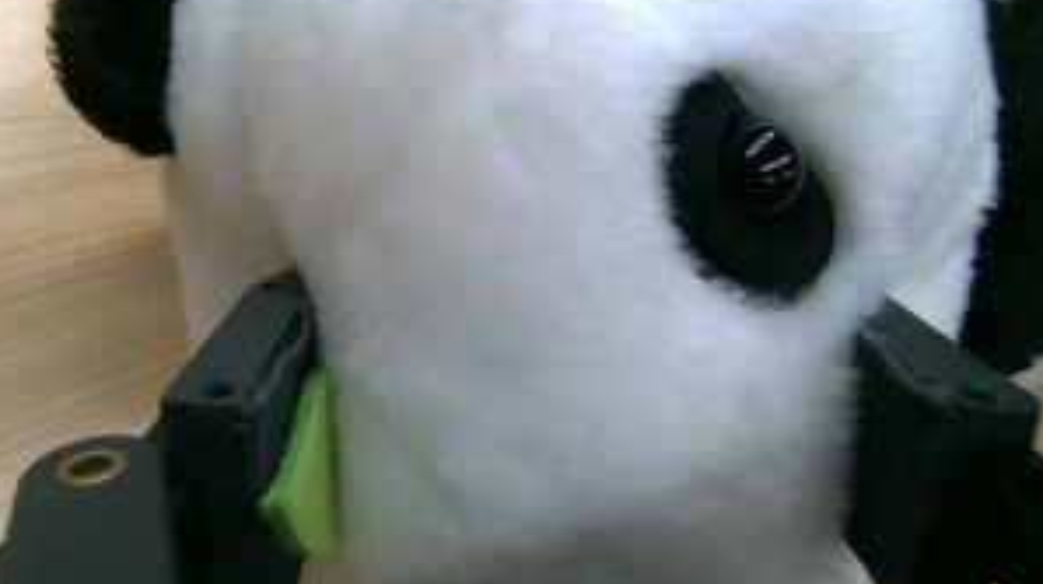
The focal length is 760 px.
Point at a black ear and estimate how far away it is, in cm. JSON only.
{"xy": [117, 1], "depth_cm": 11.0}
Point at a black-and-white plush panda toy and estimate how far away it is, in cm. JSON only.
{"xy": [610, 127], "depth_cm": 8.4}
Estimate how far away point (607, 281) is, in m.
0.085
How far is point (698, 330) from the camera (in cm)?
8.6
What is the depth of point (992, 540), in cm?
6.9
